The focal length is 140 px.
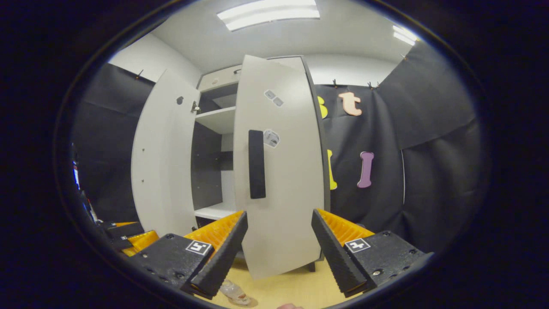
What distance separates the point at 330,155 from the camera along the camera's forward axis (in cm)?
84.1

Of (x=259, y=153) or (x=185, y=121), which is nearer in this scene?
(x=259, y=153)

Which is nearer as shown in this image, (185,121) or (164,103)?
(164,103)

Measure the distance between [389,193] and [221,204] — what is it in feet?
3.785

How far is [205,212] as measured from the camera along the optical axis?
0.492 meters

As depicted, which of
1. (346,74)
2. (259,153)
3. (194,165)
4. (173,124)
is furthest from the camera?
(346,74)

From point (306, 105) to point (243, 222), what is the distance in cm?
38.5

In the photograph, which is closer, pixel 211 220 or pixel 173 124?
pixel 173 124

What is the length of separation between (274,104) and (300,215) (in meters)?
0.333

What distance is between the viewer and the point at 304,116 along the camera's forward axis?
0.374 m

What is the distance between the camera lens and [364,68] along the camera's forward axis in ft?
3.324

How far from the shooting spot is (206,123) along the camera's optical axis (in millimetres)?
553

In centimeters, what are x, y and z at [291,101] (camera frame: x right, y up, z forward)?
(4.7, 18.5, 36.5)

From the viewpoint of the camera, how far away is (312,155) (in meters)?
0.360

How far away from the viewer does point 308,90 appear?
401 mm

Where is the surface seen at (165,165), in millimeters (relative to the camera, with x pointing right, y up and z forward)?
(-353, -29, 339)

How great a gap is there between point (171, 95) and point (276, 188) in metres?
0.485

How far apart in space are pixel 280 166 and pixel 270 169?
2.5 cm

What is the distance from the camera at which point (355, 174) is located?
0.810 m

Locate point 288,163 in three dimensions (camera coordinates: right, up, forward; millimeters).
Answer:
(33, -16, 328)

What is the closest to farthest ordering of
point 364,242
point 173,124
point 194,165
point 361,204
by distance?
point 364,242 → point 173,124 → point 194,165 → point 361,204

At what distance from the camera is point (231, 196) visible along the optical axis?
70.2 cm

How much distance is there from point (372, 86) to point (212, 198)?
5.412 feet
